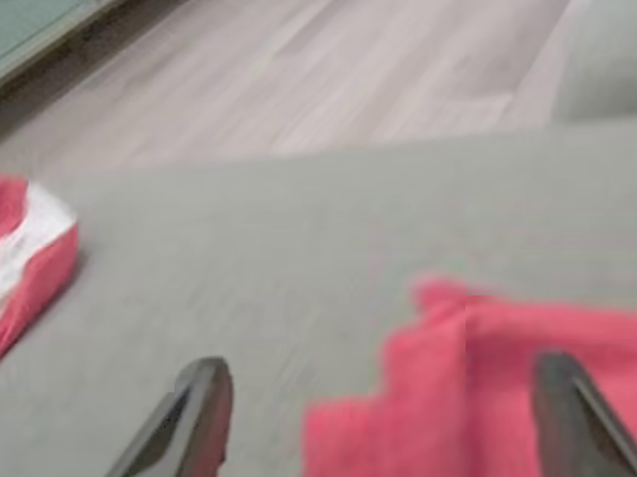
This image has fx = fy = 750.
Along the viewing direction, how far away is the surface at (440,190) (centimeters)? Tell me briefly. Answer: The surface at (440,190) sits 33.8 centimeters from the camera.
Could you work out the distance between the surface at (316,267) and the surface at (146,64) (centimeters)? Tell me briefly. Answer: The surface at (146,64) lies at a distance from the surface at (316,267) of about 202.3 centimeters.
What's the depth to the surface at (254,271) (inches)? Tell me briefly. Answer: In camera coordinates, the surface at (254,271) has a depth of 13.2 inches.
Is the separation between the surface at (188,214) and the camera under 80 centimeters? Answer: Yes.
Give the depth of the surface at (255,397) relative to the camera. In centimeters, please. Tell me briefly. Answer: The surface at (255,397) sits 26.0 centimeters from the camera.
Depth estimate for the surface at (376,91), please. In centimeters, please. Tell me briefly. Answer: Measured from the camera, the surface at (376,91) is 144.2 centimeters away.
